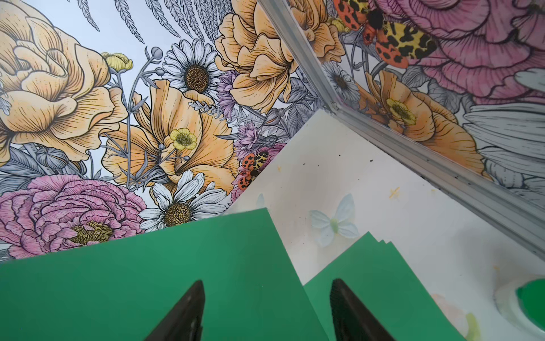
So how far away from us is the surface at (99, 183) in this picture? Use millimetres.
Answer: 484 millimetres, roughly.
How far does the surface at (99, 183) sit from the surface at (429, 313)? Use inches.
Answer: ~27.9 inches
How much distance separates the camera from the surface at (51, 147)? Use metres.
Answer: 0.407 metres from the camera.
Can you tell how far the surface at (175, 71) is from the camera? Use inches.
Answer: It's roughly 16.3 inches from the lens.
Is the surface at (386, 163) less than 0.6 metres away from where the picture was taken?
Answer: yep
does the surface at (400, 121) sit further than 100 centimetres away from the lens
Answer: nope
